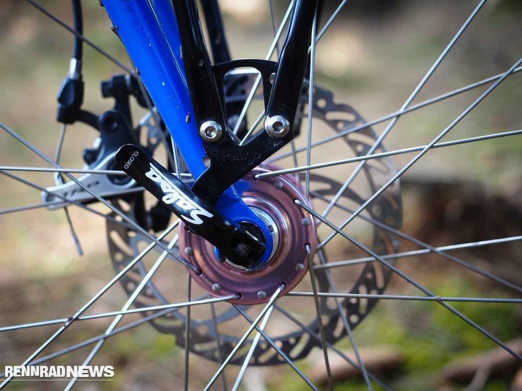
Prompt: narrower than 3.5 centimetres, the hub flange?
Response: no

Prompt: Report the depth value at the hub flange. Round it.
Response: That's 37 centimetres.

